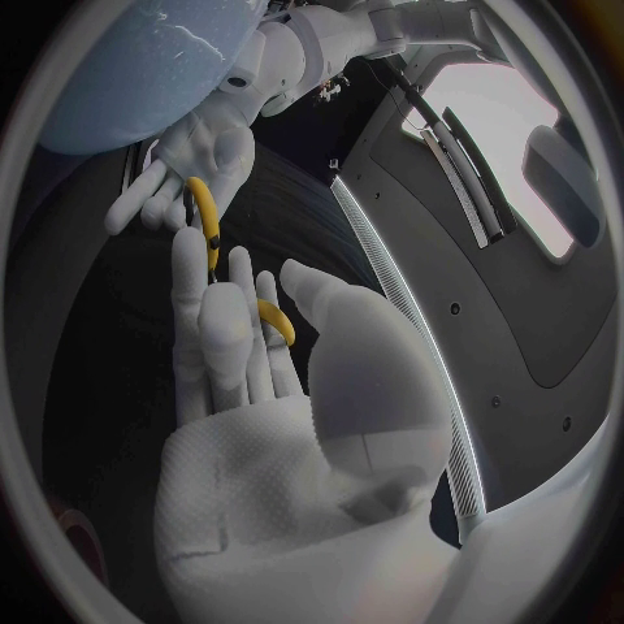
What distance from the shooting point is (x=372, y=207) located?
74.08 inches

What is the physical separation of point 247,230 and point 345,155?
7.715 ft

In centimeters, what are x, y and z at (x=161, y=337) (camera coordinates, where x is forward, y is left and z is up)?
(40.4, 42.1, -6.0)

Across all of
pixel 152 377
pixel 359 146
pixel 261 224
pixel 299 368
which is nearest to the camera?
pixel 152 377

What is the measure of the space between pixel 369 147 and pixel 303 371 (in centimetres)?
257.8

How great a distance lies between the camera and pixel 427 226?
4.360ft

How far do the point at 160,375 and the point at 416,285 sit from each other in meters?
1.741

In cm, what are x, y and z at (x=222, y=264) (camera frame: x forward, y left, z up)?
(67.1, 34.9, 15.7)

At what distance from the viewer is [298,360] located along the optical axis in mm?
671

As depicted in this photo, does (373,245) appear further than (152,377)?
Yes

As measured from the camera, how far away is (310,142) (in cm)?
203.2

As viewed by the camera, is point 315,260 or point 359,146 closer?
point 315,260

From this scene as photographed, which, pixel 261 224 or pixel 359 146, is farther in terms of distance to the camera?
pixel 359 146

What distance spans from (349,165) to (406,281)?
1782mm

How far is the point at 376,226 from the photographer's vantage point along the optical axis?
1.810 m

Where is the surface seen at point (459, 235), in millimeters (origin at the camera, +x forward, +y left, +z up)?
(1074, -1262, 501)

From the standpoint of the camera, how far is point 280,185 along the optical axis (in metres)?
1.419

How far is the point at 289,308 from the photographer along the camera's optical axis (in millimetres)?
787

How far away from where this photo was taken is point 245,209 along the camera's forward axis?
941mm

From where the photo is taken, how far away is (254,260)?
79.2cm

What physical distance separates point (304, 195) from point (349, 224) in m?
0.679

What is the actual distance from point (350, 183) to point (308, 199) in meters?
1.031

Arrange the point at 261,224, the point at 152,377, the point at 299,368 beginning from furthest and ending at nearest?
1. the point at 261,224
2. the point at 299,368
3. the point at 152,377
